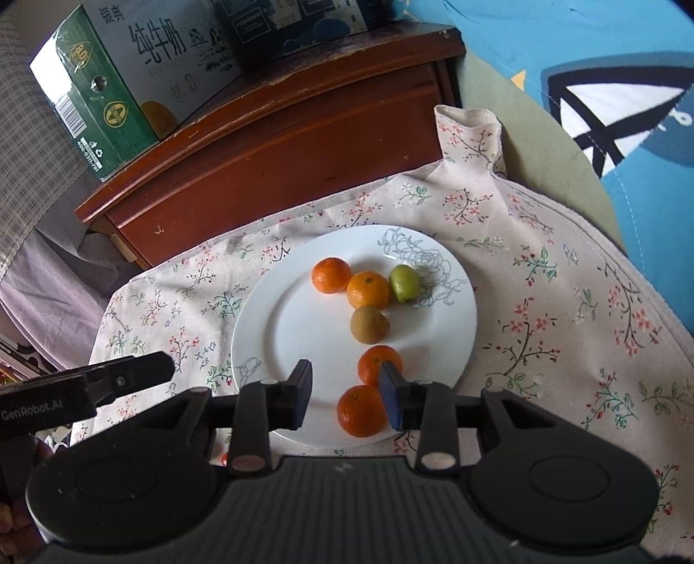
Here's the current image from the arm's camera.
Versus the white plate near (277, 329), is the green fruit near (404, 283) further right or further left in the image?
right
Does the green fruit near (404, 283) span less than 0.4 inches in width? Answer yes or no.
No
how far and which way, in camera directions (left/right, up/down, forward/back), is the white plate near (277, 329) from the brown kiwi near (369, 324)? (Unit: inches) Count right and down and forward as positive.
[-3.0, 0.4, 2.1]
